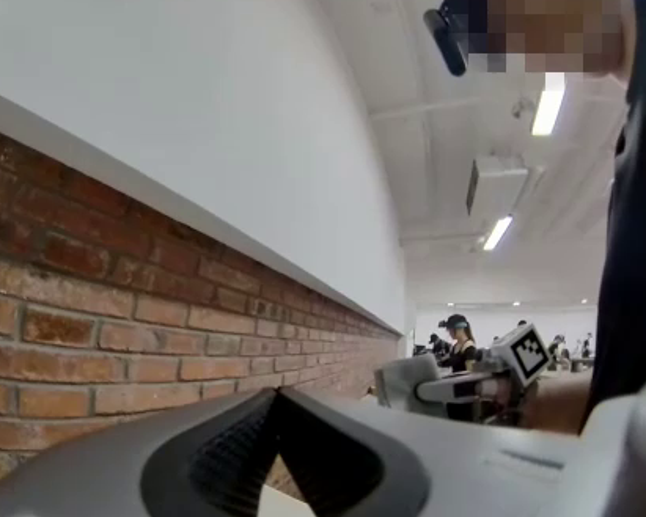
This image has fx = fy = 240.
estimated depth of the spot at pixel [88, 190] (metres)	0.3
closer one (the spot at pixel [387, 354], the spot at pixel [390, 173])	spot at pixel [390, 173]
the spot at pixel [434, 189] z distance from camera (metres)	3.1
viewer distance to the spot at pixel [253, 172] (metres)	0.4
